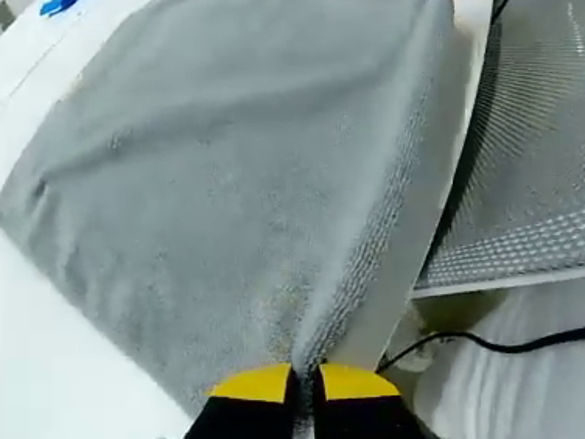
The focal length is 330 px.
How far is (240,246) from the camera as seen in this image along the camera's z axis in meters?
0.16

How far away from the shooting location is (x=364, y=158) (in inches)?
6.60

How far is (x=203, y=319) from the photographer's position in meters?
0.14

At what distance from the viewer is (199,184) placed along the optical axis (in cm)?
18.0

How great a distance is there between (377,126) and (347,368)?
0.431 ft

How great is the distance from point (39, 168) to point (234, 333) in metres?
0.23

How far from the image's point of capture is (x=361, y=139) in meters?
0.18

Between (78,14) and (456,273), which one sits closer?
(456,273)

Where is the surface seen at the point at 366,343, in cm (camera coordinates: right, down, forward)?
(3.5, 6.0, 14.9)

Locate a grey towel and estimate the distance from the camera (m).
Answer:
(218, 131), 0.199 m

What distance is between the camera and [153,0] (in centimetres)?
32.7

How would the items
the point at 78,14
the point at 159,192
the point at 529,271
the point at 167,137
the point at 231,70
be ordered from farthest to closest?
the point at 78,14 > the point at 231,70 > the point at 167,137 > the point at 159,192 > the point at 529,271

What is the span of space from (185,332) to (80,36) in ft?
1.49

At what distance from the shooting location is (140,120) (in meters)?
0.22

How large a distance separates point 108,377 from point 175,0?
0.38 m

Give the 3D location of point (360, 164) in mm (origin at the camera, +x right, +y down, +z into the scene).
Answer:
(35, -28, 166)

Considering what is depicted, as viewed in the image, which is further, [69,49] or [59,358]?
[69,49]

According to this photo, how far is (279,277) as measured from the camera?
5.63 inches
